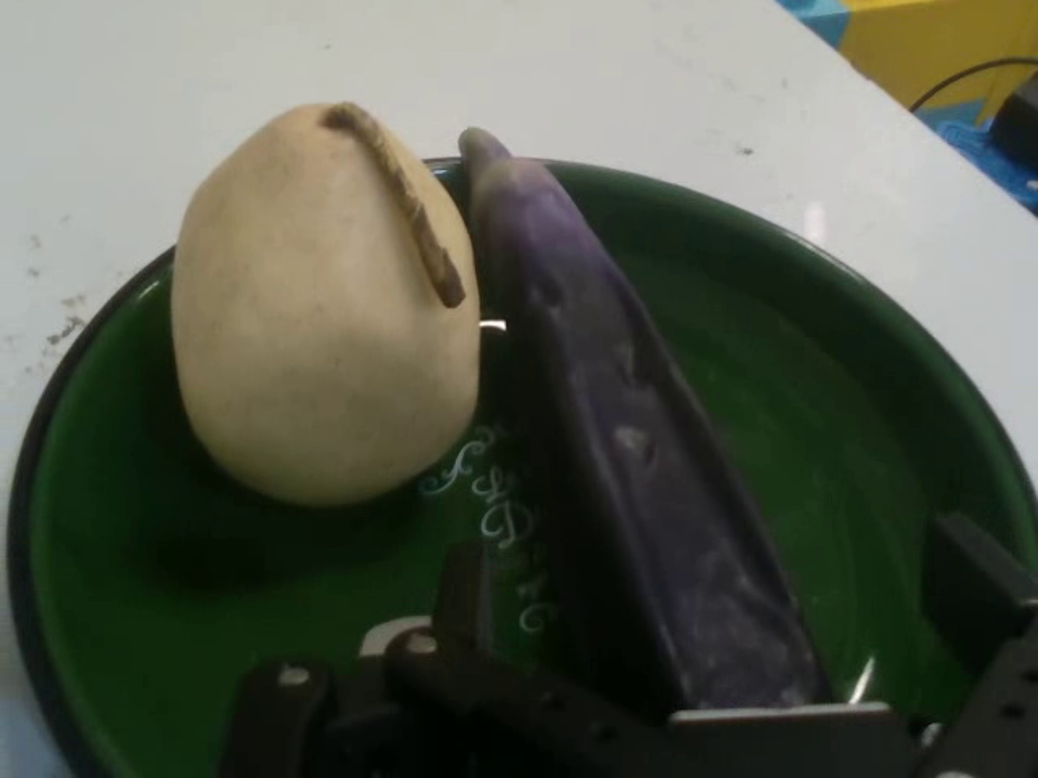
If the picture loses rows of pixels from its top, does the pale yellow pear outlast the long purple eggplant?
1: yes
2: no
2

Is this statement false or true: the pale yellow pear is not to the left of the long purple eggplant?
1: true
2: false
2

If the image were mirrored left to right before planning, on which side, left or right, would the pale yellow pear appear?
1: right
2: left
1

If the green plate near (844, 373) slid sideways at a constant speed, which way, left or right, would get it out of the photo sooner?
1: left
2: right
2

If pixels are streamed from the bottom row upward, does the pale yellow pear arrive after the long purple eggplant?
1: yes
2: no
1

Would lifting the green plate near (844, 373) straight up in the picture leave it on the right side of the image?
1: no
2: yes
2

